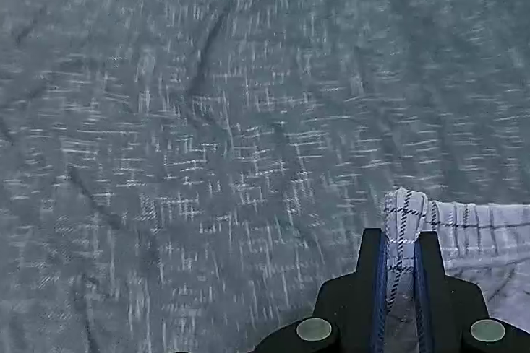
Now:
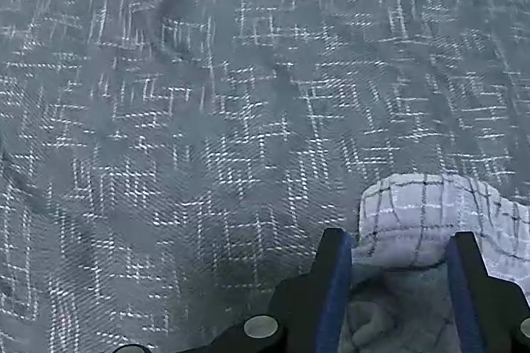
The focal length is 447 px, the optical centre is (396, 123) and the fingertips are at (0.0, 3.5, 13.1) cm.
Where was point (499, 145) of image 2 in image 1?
[434, 167]
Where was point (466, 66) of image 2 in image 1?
[409, 113]
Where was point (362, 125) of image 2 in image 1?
[334, 160]
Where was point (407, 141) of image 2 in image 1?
[366, 169]
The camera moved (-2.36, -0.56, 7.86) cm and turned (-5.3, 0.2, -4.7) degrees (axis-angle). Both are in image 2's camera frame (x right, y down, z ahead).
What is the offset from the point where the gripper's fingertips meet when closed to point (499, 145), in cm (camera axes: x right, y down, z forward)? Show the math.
Match in image 1: (434, 167)
Lens distortion: small
Without the rotation = (434, 167) rotated by (5.3, -0.2, 4.7) degrees = (430, 128)
Shift in x = 430 - 499 = -69 px
Pixels from centre = 430 - 396 = 34 px
Depth = (focal length · move right - pixels from centre · move ahead) / shift = (447 · (-2.36) - 34 · 7.86) / (-69) = (-1054.92 - 267.24) / (-69) = -1322.16 / (-69) = 19.2 cm
Right of the camera = (x - centre x) · depth / focal length = (499 - 396) · 19.2 / 447 = 4.4 cm
Down from the camera = (y - centre y) · depth / focal length = (145 - 123) · 19.2 / 447 = 0.9 cm
From the fingertips = (right, down, depth) - fingertips = (4.4, 0.9, 19.2) - (0.0, 3.5, 13.1) = (4.4, -2.6, 6.1) cm
Would closing now pinch that exact spot? no
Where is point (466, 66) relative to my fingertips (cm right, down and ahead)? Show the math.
Match in image 1: (409, 113)
Lens distortion: small
Without the rotation = (409, 113) rotated by (5.3, -0.2, 4.7) degrees = (410, 73)
Shift in x = 410 - 466 = -56 px
Pixels from centre = 410 - 396 = 14 px
Depth = (focal length · move right - pixels from centre · move ahead) / shift = (447 · (-2.36) - 14 · 7.86) / (-56) = (-1054.92 - 110.04) / (-56) = -1164.96 / (-56) = 20.8 cm
Right of the camera = (x - centre x) · depth / focal length = (466 - 396) · 20.8 / 447 = 3.3 cm
Down from the camera = (y - centre y) · depth / focal length = (66 - 123) · 20.8 / 447 = -2.7 cm
From the fingertips = (right, down, depth) - fingertips = (3.3, -2.7, 20.8) - (0.0, 3.5, 13.1) = (3.3, -6.2, 7.7) cm
Would closing now pinch that exact spot? no
